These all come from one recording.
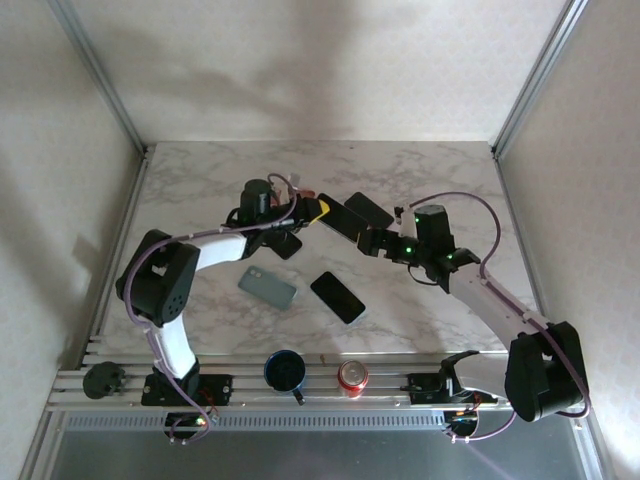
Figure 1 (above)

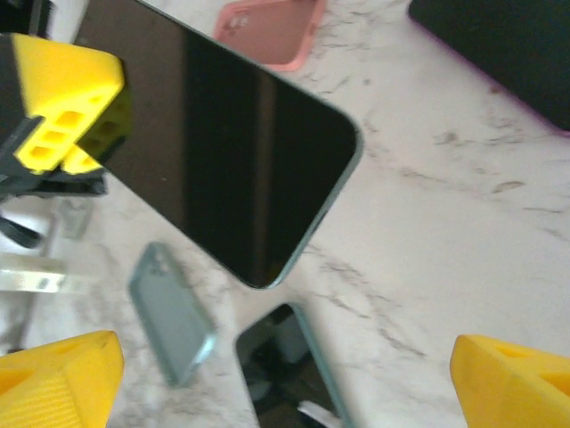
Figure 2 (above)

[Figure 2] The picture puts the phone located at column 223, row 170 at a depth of 5.1 in.
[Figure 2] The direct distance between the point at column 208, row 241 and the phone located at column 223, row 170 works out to 1.1 in.
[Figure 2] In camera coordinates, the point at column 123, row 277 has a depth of 17.1 in.
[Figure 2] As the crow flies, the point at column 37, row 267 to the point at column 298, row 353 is 19.0 in.
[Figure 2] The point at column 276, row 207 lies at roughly 4.8 in from the camera.
